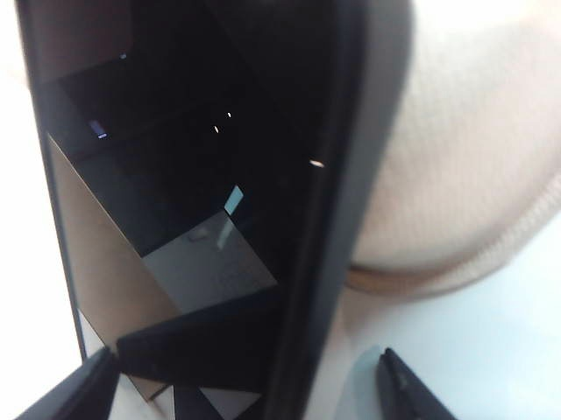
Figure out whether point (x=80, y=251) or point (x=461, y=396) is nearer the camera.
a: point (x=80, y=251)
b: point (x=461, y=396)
b
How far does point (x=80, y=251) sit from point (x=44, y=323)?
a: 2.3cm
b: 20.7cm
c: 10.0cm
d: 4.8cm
d
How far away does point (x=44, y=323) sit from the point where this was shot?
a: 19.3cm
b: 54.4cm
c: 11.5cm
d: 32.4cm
a
